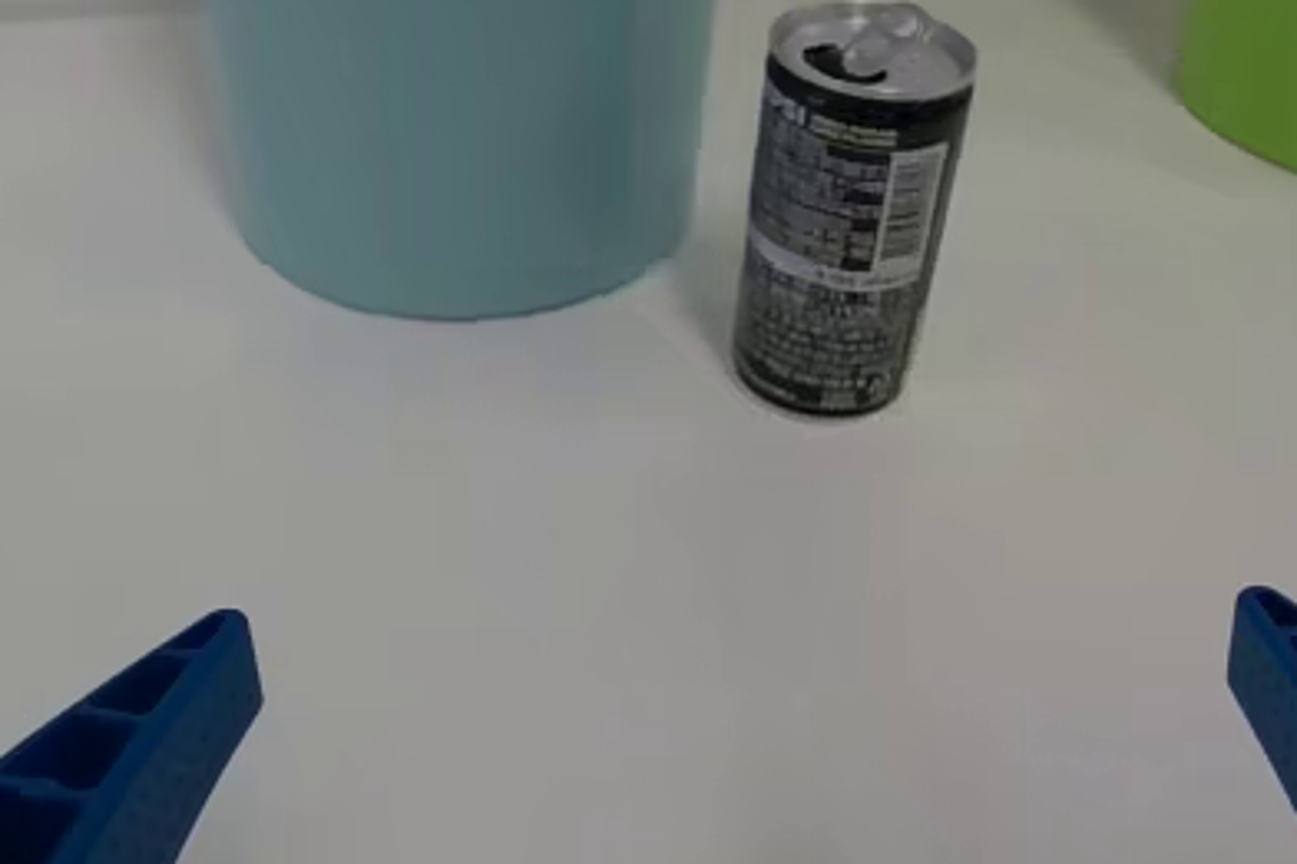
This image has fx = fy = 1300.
- the aluminum can at (855, 210) z distance from camera (cm): 32
- the aluminum can at (855, 210) overall length (cm): 11
- the aluminum can at (855, 210) width (cm): 5
